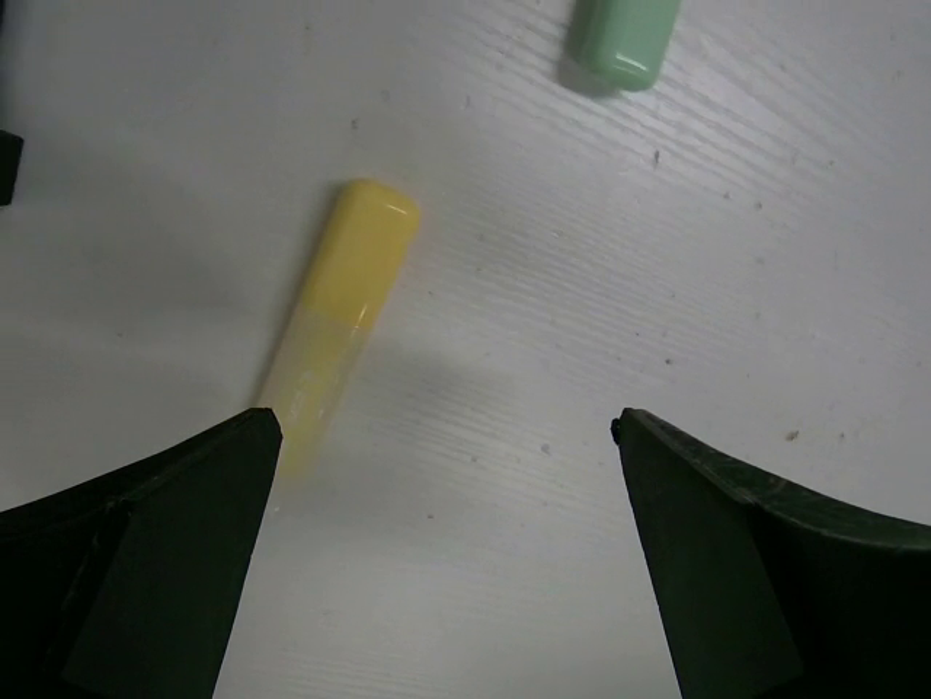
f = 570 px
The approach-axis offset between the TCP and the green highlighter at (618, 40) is 3.4 in.
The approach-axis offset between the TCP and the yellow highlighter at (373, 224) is 2.0 in.
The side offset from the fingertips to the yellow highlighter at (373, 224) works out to 0.9 in to the left.
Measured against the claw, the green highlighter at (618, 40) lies right.
